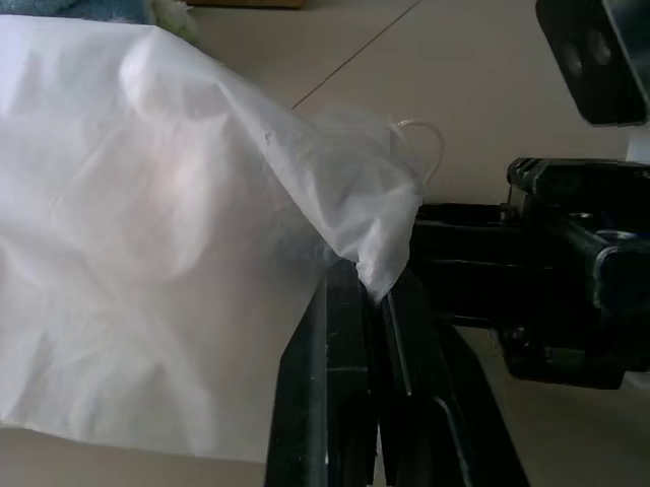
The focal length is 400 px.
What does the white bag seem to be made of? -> Thin, fabric-like material
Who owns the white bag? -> Can't tell from the photo
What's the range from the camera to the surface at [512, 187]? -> 13.1 centimeters.
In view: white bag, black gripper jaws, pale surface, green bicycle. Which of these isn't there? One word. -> Bicycle
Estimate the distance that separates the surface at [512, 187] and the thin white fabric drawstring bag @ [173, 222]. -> 10.5 centimeters.
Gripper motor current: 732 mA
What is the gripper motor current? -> 732 mA
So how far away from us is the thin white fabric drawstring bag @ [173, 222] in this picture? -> 9.5 centimeters.
